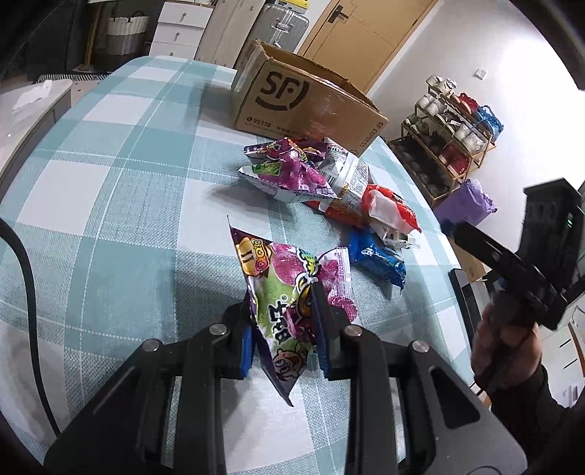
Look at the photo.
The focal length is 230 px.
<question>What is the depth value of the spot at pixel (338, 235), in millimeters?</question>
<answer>248 millimeters</answer>
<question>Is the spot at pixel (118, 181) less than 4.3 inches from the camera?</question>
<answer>no</answer>
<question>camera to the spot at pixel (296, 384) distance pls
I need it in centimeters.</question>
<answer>13.3 centimeters</answer>
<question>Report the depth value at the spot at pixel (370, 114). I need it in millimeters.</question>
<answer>285 millimeters</answer>
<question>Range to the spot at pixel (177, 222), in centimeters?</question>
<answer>16.7 centimeters</answer>
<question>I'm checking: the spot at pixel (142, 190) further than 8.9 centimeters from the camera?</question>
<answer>yes</answer>
